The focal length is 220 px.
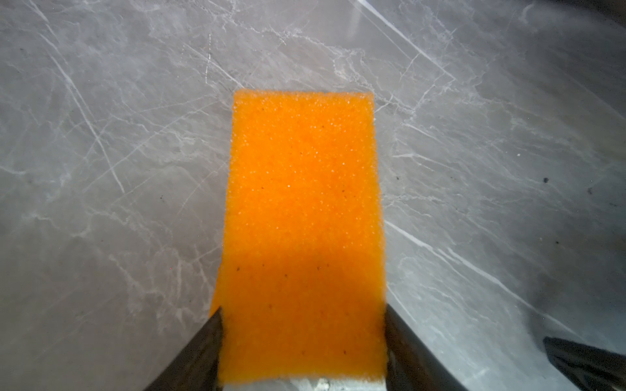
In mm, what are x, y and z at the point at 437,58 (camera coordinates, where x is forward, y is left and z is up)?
(165, -100, 94)

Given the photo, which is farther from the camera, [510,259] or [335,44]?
[335,44]

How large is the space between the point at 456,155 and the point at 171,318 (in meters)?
0.200

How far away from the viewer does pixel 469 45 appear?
0.552ft

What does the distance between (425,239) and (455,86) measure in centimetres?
10.8

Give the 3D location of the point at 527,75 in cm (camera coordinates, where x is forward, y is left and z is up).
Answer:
(16.3, -16.6, 8.1)

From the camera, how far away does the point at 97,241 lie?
13.2cm

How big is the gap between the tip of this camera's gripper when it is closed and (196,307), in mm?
69

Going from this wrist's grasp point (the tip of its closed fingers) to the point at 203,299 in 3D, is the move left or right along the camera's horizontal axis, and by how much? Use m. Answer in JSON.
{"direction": "left", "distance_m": 0.057}

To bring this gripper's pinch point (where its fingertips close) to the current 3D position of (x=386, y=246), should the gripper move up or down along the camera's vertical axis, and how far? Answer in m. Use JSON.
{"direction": "up", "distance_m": 0.020}

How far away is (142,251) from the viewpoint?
0.131 m

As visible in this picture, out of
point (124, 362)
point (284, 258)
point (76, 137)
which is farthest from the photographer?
point (76, 137)

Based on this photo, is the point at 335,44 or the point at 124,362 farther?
the point at 335,44

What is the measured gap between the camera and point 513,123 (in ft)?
0.504

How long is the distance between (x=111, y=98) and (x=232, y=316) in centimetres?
16.8

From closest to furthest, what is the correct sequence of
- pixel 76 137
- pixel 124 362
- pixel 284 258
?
pixel 284 258 → pixel 124 362 → pixel 76 137

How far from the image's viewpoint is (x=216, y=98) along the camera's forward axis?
15.5 cm

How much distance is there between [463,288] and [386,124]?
4.18 inches

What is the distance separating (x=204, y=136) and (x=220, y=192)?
0.128 ft

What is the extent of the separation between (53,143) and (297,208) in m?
0.175

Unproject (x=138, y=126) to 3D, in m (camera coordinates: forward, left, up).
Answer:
(0.149, 0.113, 0.042)

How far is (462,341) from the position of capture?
123mm

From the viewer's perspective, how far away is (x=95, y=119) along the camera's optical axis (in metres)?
0.150

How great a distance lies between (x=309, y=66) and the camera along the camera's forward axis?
0.162 m

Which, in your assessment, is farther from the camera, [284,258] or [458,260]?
[458,260]

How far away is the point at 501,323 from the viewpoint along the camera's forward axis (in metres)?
0.125

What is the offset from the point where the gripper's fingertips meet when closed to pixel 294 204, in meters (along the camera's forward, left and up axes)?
(0.002, 0.004, 0.046)
